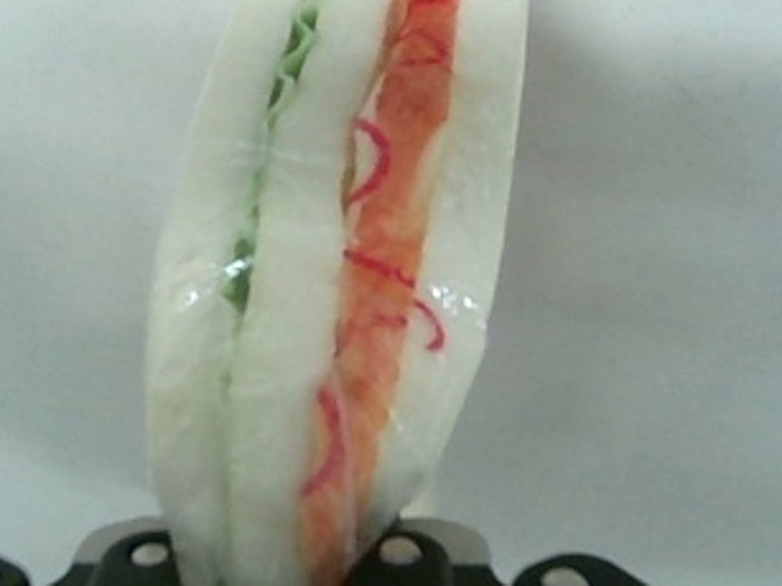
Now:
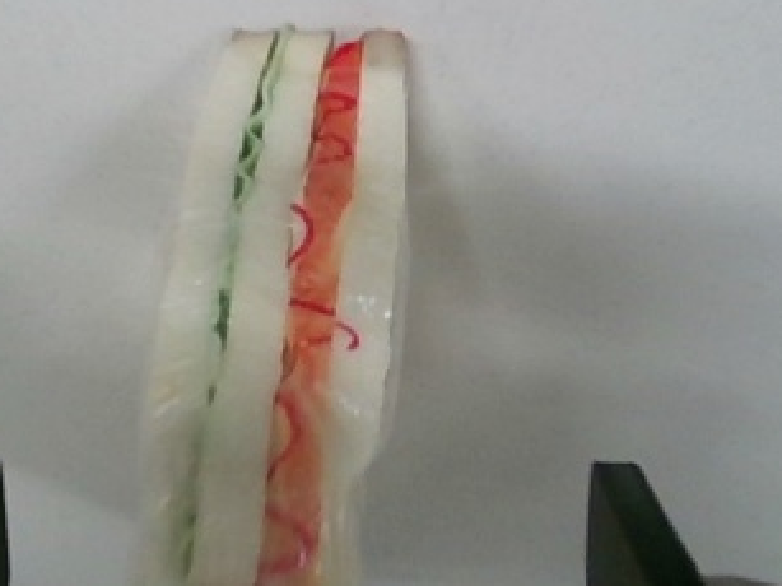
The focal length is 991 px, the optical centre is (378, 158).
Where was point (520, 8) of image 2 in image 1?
out of view
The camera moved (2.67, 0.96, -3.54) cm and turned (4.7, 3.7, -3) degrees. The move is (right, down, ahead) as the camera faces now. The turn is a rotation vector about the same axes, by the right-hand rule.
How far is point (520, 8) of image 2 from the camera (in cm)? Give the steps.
In image 1: out of view, so can't triangulate
Depth by eye ≈ 25.7 cm
